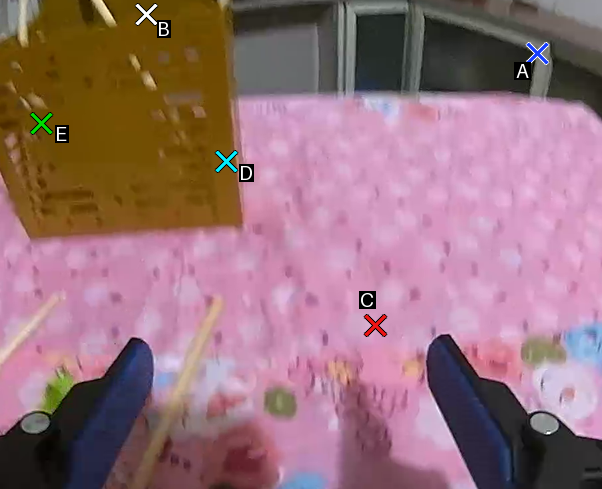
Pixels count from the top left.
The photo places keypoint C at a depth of 0.191 metres.
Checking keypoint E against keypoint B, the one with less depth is keypoint E.
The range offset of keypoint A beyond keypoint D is 0.682 metres.
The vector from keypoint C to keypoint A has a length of 1.089 metres.
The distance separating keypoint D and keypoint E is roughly 0.108 metres.
